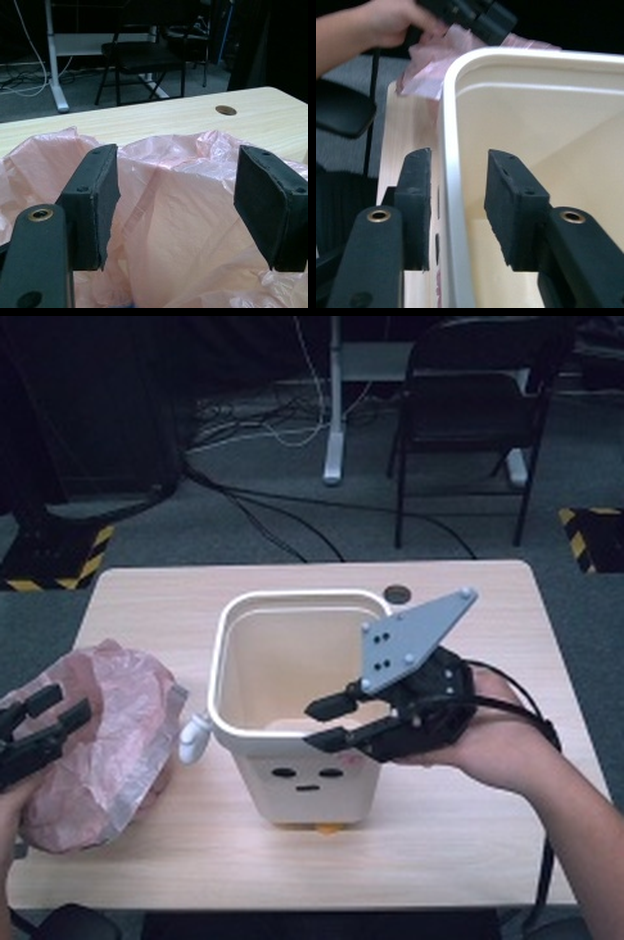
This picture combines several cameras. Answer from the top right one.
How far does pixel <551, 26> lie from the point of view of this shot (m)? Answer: Close to 1.381 meters.
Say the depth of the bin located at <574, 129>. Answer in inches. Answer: About 9.1 inches from the camera.
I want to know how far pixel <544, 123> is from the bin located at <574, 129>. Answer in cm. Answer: Looks like 2.6 centimeters.
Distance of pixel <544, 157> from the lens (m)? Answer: It's 0.252 meters away.
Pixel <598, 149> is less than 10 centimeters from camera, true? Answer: No.
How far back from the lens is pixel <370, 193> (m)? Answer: Around 0.505 meters.
